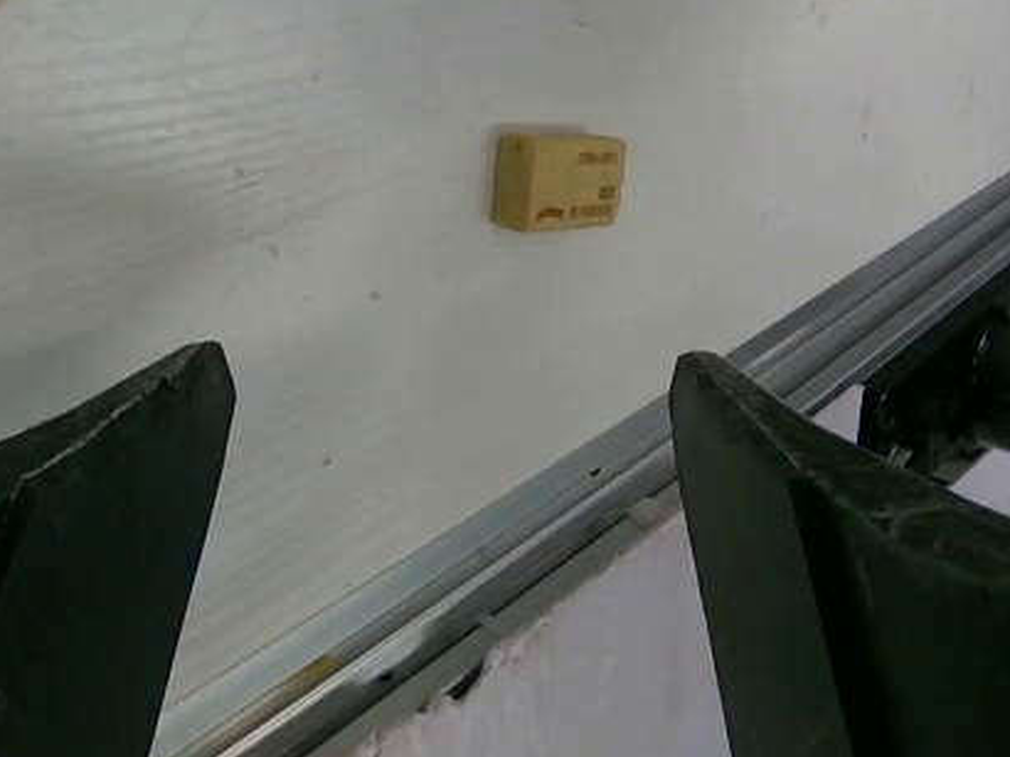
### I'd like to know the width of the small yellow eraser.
2.3 cm

